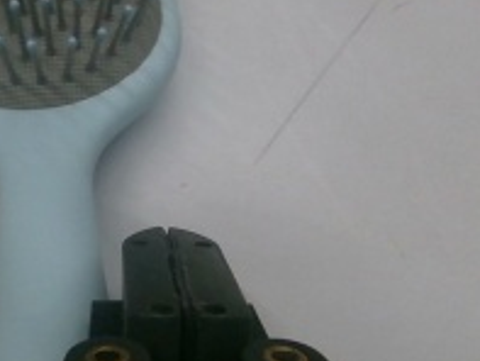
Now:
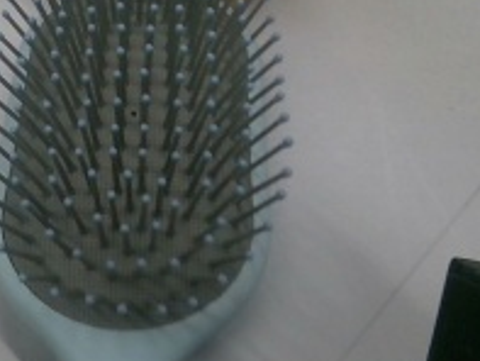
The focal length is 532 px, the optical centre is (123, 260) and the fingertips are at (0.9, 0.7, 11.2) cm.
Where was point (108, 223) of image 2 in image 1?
[16, 7]
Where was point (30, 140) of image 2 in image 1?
out of view
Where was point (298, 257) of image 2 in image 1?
[207, 78]
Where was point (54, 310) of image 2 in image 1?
out of view
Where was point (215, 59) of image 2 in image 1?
out of view
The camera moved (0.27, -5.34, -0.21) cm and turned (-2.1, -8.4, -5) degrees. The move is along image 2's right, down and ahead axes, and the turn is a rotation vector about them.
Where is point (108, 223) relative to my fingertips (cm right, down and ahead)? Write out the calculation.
Match in image 1: (16, 7)
Lens distortion: small
Without the rotation = (16, 7) rotated by (2.1, 8.4, 5) degrees = (117, -18)
Disparity in y = -18 - 223 = -241 px
Pixels from centre = -18 - 260 = -278 px
Depth = (focal length * move down - pixels from centre * move ahead) / disparity = (532 * (-5.34) - (-278) * (-0.21)) / (-241) = (-2840.88 - 58.38) / (-241) = -2899.26 / (-241) = 12.0 cm
Right of the camera = (x - centre x) * depth / focal length = (108 - 123) * 12.0 / 532 = -0.3 cm
Down from the camera = (y - centre y) * depth / focal length = (223 - 260) * 12.0 / 532 = -0.8 cm
Offset = (right, down, depth) - fingertips = (-0.3, -0.8, 12.0) - (0.9, 0.7, 11.2) = (-1.2, -1.5, 0.8) cm
Between the fingers? maybe
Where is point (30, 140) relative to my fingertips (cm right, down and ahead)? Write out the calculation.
Match in image 1: out of view, so can't triangulate
Depth by eye ≈ 11.4 cm
Right of the camera = (x - centre x) * depth / focal length = (30 - 123) * 11.4 / 532 = -2.0 cm
Down from the camera = (y - centre y) * depth / focal length = (140 - 260) * 11.4 / 532 = -2.6 cm
Offset = (right, down, depth) - fingertips = (-2.0, -2.6, 11.4) - (0.9, 0.7, 11.2) = (-2.9, -3.3, 0.2) cm
Between the fingers? no
